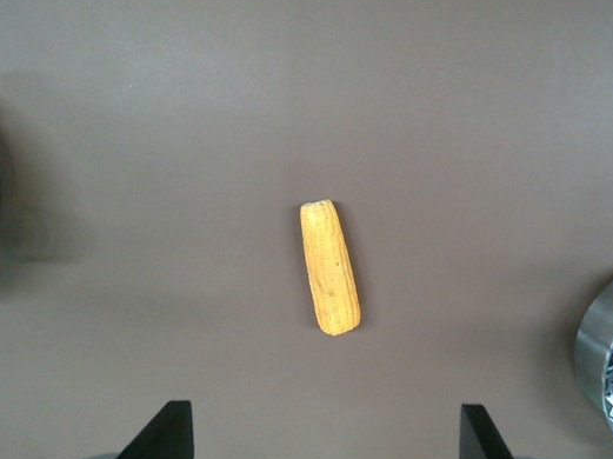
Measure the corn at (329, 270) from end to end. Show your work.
Physical size ~ 14.9 cm
Edge pixels: (316, 202), (342, 333)
Apparent size = sqrt((342 - 316)**2 + (333 - 202)**2) = 134 px
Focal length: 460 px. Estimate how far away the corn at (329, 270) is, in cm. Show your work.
Distance from the camera = focal length * physical size / apparent size = 460 * 14.9 / 134 = 51.1 cm
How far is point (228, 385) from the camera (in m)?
0.59
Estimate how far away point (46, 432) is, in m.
0.62
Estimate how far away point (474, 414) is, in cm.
14.0
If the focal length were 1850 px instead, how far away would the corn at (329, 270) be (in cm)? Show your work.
Distance from the camera = focal length * physical size / apparent size = 1850 * 14.9 / 134 = 205.7 cm
